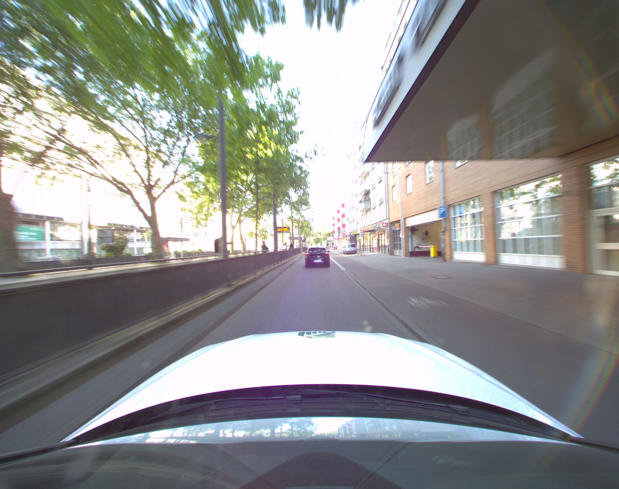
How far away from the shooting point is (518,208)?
1075cm

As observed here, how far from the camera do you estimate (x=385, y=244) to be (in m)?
30.1

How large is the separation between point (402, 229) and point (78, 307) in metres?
24.4

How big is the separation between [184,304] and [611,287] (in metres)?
10.5

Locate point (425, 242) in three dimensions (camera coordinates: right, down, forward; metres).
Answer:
(11.49, -0.02, 23.80)

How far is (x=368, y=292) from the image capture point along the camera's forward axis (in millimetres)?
7453

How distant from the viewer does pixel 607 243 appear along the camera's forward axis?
786cm

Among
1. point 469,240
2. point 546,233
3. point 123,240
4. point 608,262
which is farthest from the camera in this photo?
point 123,240

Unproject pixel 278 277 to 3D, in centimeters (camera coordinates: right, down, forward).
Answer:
(-171, 165, 1132)

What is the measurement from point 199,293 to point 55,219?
4724 cm

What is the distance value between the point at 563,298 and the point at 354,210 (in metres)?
46.1

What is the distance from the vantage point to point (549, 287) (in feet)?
21.7

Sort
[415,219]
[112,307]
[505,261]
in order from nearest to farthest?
[112,307]
[505,261]
[415,219]

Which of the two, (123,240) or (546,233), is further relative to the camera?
(123,240)

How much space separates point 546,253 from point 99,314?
1394cm

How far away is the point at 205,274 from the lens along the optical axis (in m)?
5.27

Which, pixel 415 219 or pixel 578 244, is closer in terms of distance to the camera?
pixel 578 244

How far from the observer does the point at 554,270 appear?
9.09 m

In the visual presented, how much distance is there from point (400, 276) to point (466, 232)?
24.0 ft

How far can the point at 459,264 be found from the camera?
14.0 metres

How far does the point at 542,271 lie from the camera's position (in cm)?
936

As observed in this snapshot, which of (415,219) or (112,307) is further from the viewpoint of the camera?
(415,219)

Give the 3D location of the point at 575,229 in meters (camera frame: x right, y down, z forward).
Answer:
(9.33, -0.49, 8.26)
